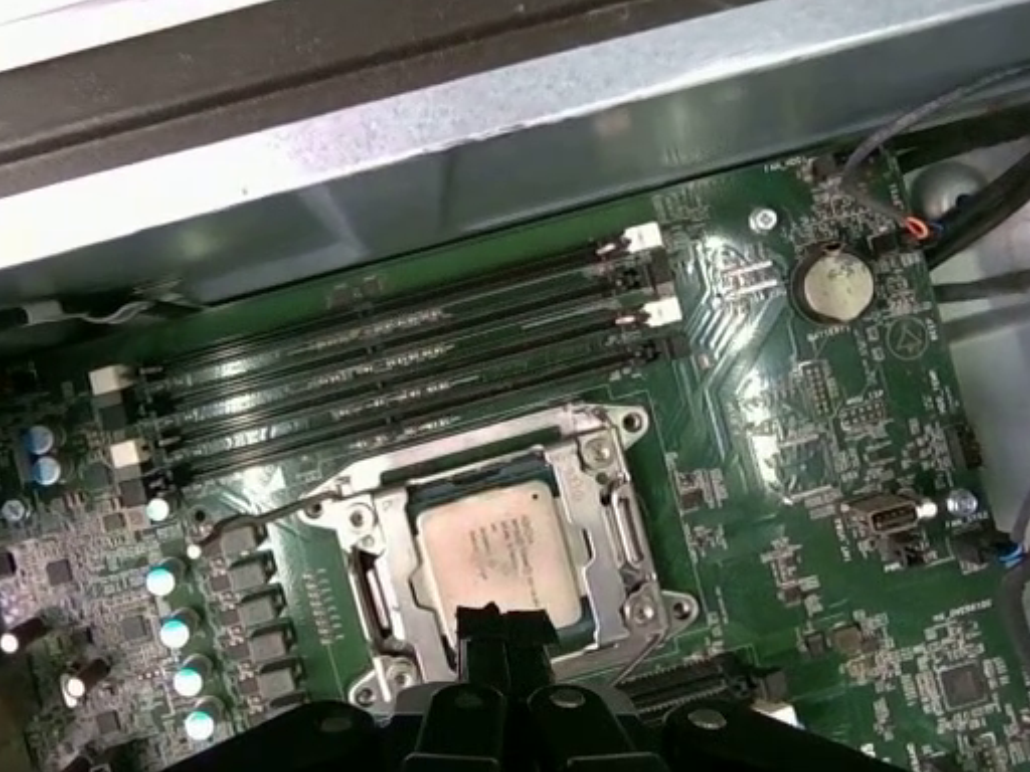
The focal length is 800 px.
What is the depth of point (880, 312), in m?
0.231
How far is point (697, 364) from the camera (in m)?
0.229
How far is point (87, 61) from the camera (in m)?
0.077
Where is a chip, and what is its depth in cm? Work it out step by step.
Pixel: (491, 545)
Opposite edges: (431, 585), (565, 548)
Apparent size = √((565 - 431)² + (585 - 548)²) = 139 px
Actual size ≈ 3.8 cm
Depth = focal length · actual size / apparent size = 800 · 3.8 / 139 = 21.9 cm
